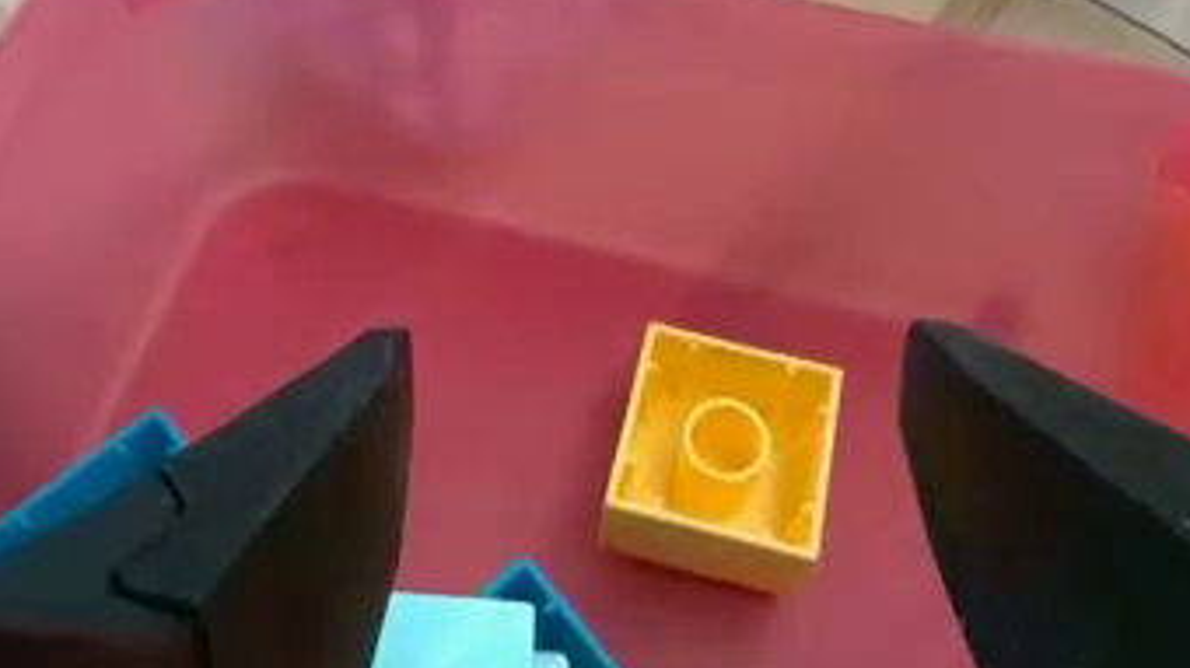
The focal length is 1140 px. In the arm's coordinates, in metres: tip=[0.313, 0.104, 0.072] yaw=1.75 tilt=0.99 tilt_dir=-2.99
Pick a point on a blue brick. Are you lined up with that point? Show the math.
Blue brick: pixel (481, 652)
Going straight down, the gripper lands at: (605, 619)
Gap right in the image ≈ -0.018 m
Gap up in the image ≈ -0.019 m
Image right, in the arm's axes = (cos(yaw), sin(yaw)) = (cos(1.75), sin(1.75)) = (-0.178, 0.984)
Image up, in the arm's axes = (-sin(yaw), cos(yaw)) = (-0.984, -0.178)
Move = gap right × image right + gap up × image up = -0.018 × (-0.178, 0.984) + (-0.019) × (-0.984, -0.178) = (0.022, -0.014) m
New position = tip + move = (0.313, 0.104) + (0.022, -0.014) = (0.335, 0.090) m
Distance to move = √(0.022² + (-0.014)²) = 0.026 m
Lined up (within 0.02 m)? 0.026 ≥ 0.02, so no
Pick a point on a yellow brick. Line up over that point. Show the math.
Yellow brick: pixel (726, 456)
Going straight down, the gripper lands at: (605, 619)
Gap right in the image ≈ 0.018 m
Gap up in the image ≈ 0.019 m
Image right, in the arm's axes = (cos(yaw), sin(yaw)) = (cos(1.75), sin(1.75)) = (-0.178, 0.984)
Image up, in the arm's axes = (-sin(yaw), cos(yaw)) = (-0.984, -0.178)
Move = gap right × image right + gap up × image up = 0.018 × (-0.178, 0.984) + 0.019 × (-0.984, -0.178) = (-0.022, 0.014) m
New position = tip + move = (0.313, 0.104) + (-0.022, 0.014) = (0.291, 0.118) m
Distance to move = √((-0.022)² + 0.014²) = 0.026 m
Lined up before the move (within 0.02 m)? 0.026 ≥ 0.02, so no
